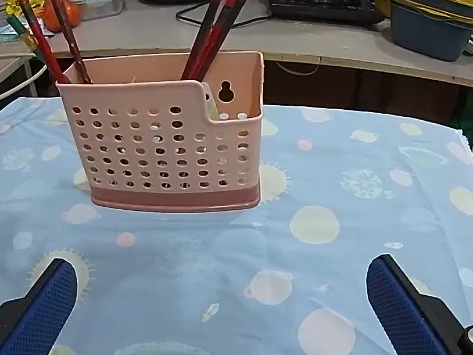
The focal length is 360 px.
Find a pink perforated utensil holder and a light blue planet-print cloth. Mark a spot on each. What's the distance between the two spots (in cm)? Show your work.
Pink perforated utensil holder: at (162, 144), depth ≈ 32.5 cm
Light blue planet-print cloth: at (250, 295), depth ≈ 29.1 cm
Difference across the image ≈ 15.0 cm
Depth difference = 32.5 - 29.1 = 3.4 cm
Total distance = sqrt(difference across the image^2 + depth difference^2) = sqrt(15.0^2 + 3.4^2) = 15.4 cm
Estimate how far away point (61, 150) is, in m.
0.46
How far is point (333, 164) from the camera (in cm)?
42.5
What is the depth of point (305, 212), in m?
0.36
